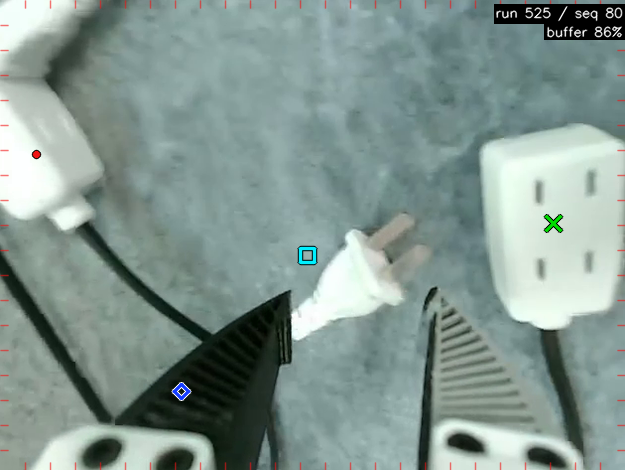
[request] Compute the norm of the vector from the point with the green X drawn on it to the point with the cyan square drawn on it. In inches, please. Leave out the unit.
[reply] 2.8
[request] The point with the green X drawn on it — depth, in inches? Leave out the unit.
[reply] 4.3
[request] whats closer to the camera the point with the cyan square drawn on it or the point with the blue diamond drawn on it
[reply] point with the blue diamond drawn on it
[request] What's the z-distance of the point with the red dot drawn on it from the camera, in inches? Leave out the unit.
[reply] 4.6
